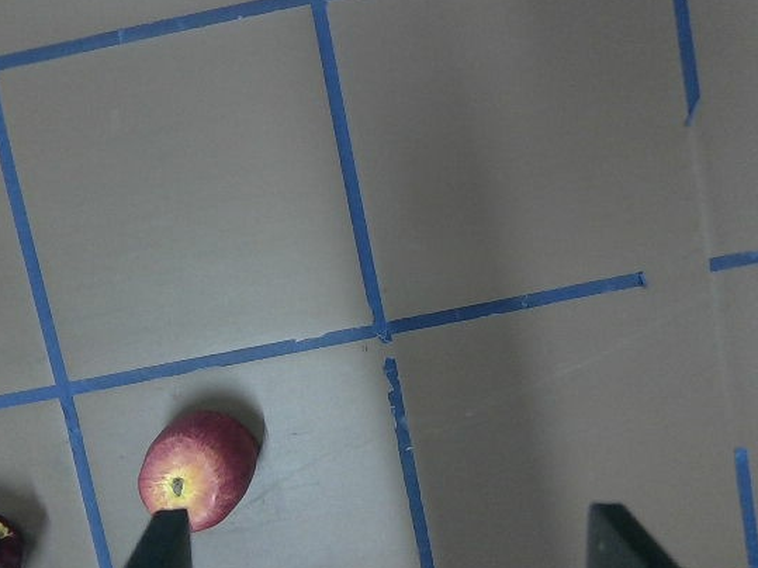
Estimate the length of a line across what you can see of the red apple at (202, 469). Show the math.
Physical size ≈ 7.0 cm
Edge pixels: (152, 444), (247, 491)
Size in the image = √((247 - 152)² + (491 - 444)²) = 106 px
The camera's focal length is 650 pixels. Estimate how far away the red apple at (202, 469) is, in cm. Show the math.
Depth = focal length · physical size / size in the image = 650 · 7.0 / 106 = 42.9 cm
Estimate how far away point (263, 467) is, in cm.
48.5
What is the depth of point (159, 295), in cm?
47.2
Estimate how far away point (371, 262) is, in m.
0.466
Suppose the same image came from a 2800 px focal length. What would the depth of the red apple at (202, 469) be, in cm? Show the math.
Depth = focal length · physical size / size in the image = 2800 · 7.0 / 106 = 184.9 cm
